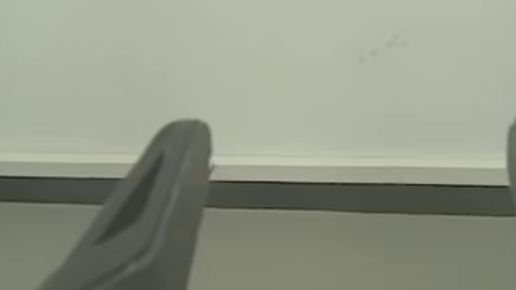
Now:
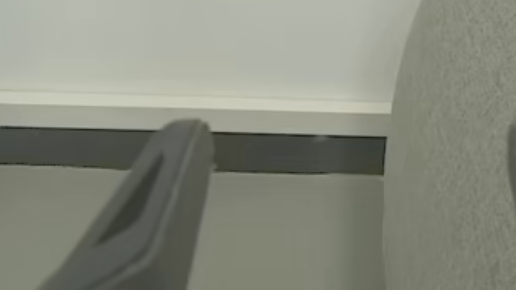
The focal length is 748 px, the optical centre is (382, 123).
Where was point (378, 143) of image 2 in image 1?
out of view
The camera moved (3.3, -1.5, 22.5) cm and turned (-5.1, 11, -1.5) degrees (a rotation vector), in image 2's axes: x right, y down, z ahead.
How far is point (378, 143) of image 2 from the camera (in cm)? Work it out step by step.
In image 1: out of view, so can't triangulate
Depth by eye: about 57.5 cm
